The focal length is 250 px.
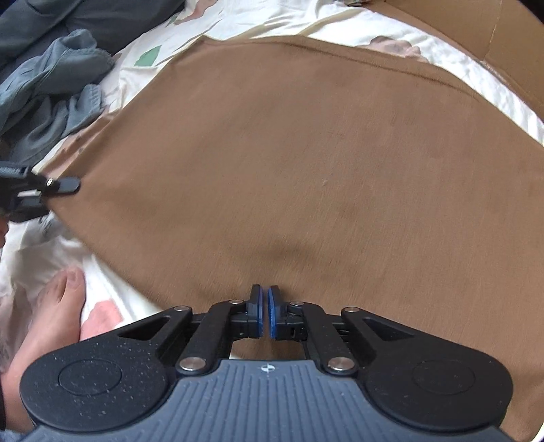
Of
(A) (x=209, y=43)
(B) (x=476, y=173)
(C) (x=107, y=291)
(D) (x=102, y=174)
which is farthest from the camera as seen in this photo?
(A) (x=209, y=43)

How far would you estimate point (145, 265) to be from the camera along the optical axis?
18.4 centimetres

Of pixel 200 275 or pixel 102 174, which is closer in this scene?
pixel 200 275

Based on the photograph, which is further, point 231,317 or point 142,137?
point 142,137

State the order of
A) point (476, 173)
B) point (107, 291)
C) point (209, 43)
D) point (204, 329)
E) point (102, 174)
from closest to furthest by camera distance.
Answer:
1. point (204, 329)
2. point (476, 173)
3. point (107, 291)
4. point (102, 174)
5. point (209, 43)

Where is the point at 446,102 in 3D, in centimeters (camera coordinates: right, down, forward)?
(18.6, -13.7, 19.6)

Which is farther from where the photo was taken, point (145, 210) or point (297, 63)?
point (297, 63)

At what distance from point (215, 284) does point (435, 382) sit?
153mm

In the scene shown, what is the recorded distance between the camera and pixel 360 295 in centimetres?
15.7

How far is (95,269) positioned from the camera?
20.9 centimetres

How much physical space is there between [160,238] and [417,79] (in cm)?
30.9

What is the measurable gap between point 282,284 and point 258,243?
0.112 ft

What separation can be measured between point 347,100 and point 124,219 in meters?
0.239

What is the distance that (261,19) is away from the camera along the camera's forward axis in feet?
1.058

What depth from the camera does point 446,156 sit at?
179mm

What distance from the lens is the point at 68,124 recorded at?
0.317m

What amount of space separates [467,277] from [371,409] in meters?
0.164

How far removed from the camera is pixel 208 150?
220 mm

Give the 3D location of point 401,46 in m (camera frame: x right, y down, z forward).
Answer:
(0.188, -0.269, 0.258)

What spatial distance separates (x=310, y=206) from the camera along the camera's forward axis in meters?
0.185

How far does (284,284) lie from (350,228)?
0.199 ft

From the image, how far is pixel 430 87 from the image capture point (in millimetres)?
205

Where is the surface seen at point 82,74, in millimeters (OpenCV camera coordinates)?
(-371, -309, 320)
